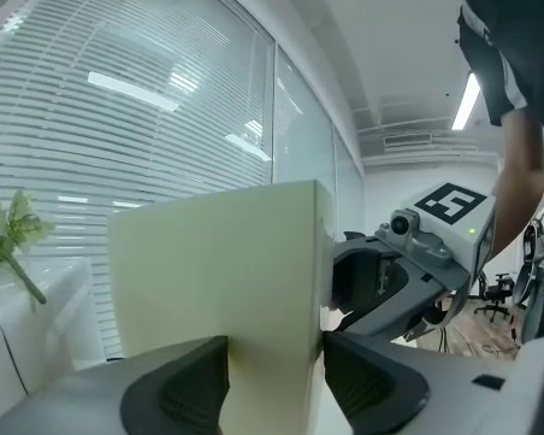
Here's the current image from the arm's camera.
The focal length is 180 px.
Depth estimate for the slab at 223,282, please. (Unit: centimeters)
9
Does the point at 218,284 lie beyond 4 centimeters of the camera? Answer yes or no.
Yes
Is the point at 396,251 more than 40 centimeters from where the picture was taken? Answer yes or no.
No
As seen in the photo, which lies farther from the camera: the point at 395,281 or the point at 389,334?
point at 395,281
